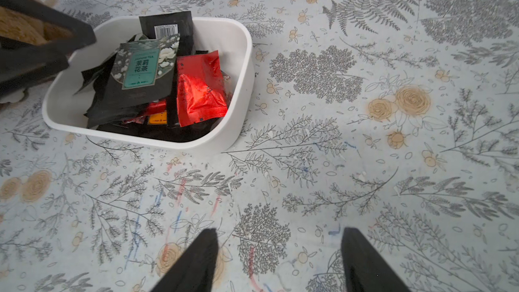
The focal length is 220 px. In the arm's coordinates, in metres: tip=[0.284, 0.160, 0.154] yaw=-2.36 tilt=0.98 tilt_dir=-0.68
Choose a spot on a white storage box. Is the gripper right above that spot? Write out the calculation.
White storage box: at (246, 81)
Spot straight below the gripper: (301, 243)
Error right in the image ≈ -0.053 m
Error up in the image ≈ 0.148 m
Image right, in the arm's axes = (cos(yaw), sin(yaw)) = (cos(-2.36), sin(-2.36)) = (-0.710, -0.704)
Image up, in the arm's axes = (-sin(yaw), cos(yaw)) = (0.704, -0.710)
Move = error right × image right + error up × image up = -0.053 × (-0.710, -0.704) + 0.148 × (0.704, -0.710) = (0.142, -0.068) m
Target = tip + move = (0.284, 0.160) + (0.142, -0.068) = (0.426, 0.092) m
Length of the move = √(0.142² + (-0.068)²) = 0.157 m
Lined up (within 0.02 m)? 0.157 ≥ 0.02, so no
